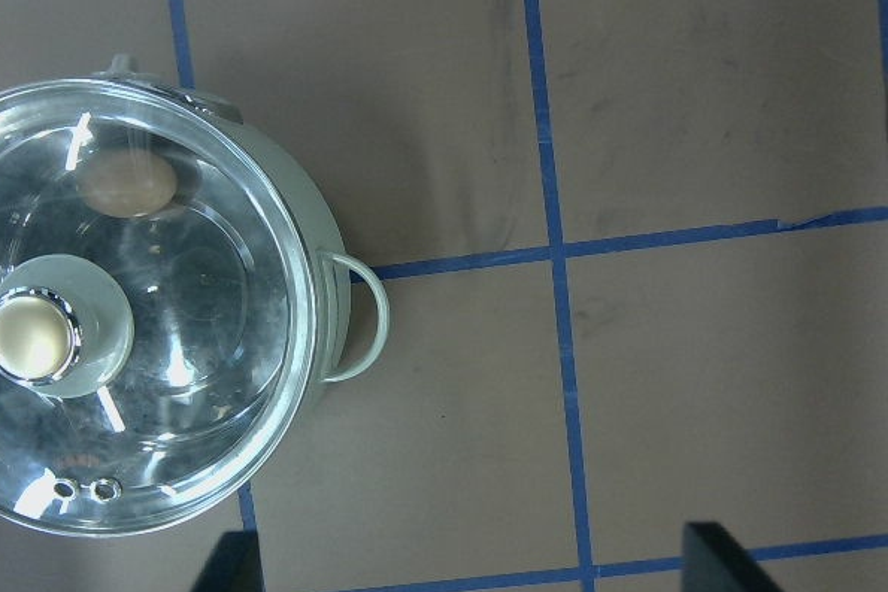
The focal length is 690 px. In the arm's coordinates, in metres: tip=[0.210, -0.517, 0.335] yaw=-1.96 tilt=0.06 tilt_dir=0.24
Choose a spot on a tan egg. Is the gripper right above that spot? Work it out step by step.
Tan egg: at (123, 182)
Where the gripper would land: (449, 347)
Offset right in the image ≈ -0.194 m
Offset up in the image ≈ 0.113 m
Image right, in the arm's axes = (cos(yaw), sin(yaw)) = (cos(-1.96), sin(-1.96)) = (-0.379, -0.925)
Image up, in the arm's axes = (-sin(yaw), cos(yaw)) = (0.925, -0.379)
Move = offset right * image right + offset up * image up = -0.194 * (-0.379, -0.925) + 0.113 * (0.925, -0.379) = (0.178, 0.137) m
Target = tip + move = (0.210, -0.517) + (0.178, 0.137) = (0.388, -0.380) m
Length of the move = sqrt(0.178^2 + 0.137^2) = 0.225 m
Lined up (within 0.02 m)? 0.225 >= 0.02, so no
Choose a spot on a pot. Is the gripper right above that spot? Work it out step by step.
Pot: at (144, 267)
Where the gripper would land: (449, 347)
Offset right in the image ≈ -0.194 m
Offset up in the image ≈ 0.061 m
Image right, in the arm's axes = (cos(yaw), sin(yaw)) = (cos(-1.96), sin(-1.96)) = (-0.379, -0.925)
Image up, in the arm's axes = (-sin(yaw), cos(yaw)) = (0.925, -0.379)
Move = offset right * image right + offset up * image up = -0.194 * (-0.379, -0.925) + 0.061 * (0.925, -0.379) = (0.130, 0.156) m
Target = tip + move = (0.210, -0.517) + (0.130, 0.156) = (0.340, -0.361) m
Length of the move = sqrt(0.130^2 + 0.156^2) = 0.203 m
Lined up (within 0.02 m)? 0.203 >= 0.02, so no
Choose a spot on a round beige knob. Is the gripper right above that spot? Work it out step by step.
Round beige knob: at (30, 334)
Where the gripper would land: (449, 347)
Offset right in the image ≈ -0.185 m
Offset up in the image ≈ 0.034 m
Image right, in the arm's axes = (cos(yaw), sin(yaw)) = (cos(-1.96), sin(-1.96)) = (-0.379, -0.925)
Image up, in the arm's axes = (-sin(yaw), cos(yaw)) = (0.925, -0.379)
Move = offset right * image right + offset up * image up = -0.185 * (-0.379, -0.925) + 0.034 * (0.925, -0.379) = (0.102, 0.158) m
Target = tip + move = (0.210, -0.517) + (0.102, 0.158) = (0.312, -0.359) m
Length of the move = sqrt(0.102^2 + 0.158^2) = 0.188 m
Lined up (within 0.02 m)? 0.188 >= 0.02, so no
